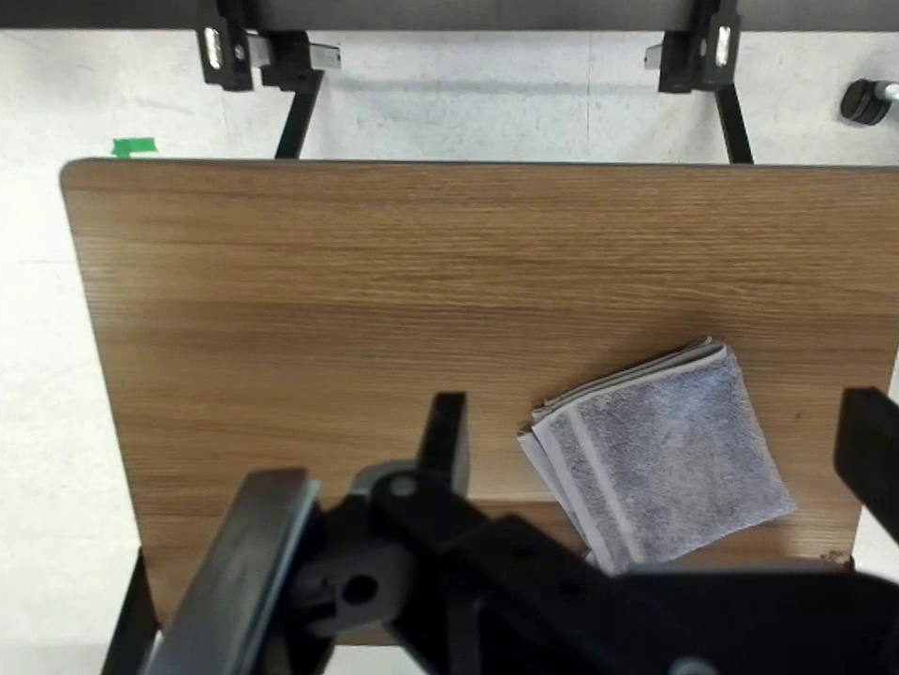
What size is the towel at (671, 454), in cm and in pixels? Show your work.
Actual size ≈ 18.0 cm
Opposite edges: (557, 500), (757, 420)
Size in the image = √((757 − 557)² + (500 − 420)²) = 215 px
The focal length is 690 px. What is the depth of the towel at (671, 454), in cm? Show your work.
Depth = focal length × actual size / size in the image = 690 × 18.0 / 215 = 57.8 cm
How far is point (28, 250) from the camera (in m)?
1.254
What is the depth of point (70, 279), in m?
1.275
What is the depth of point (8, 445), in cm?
140.3
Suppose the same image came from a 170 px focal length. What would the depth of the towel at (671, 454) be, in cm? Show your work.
Depth = focal length × actual size / size in the image = 170 × 18.0 / 215 = 14.2 cm
